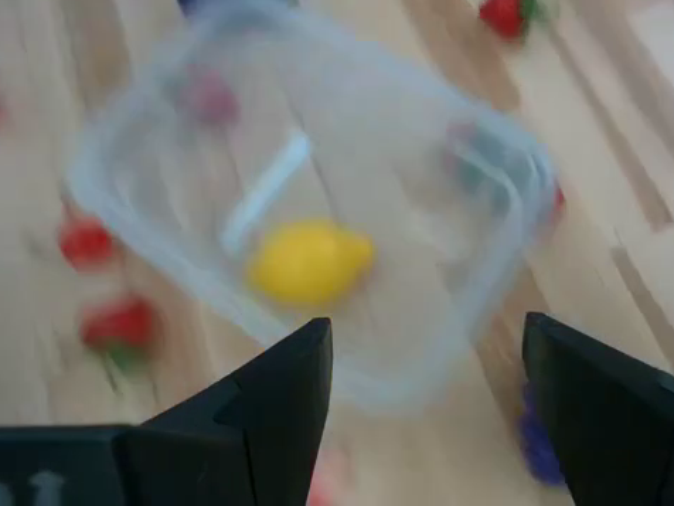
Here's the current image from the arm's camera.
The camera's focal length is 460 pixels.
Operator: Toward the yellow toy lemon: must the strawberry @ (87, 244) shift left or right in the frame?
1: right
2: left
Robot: 1
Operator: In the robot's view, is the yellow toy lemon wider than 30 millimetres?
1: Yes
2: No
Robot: 1
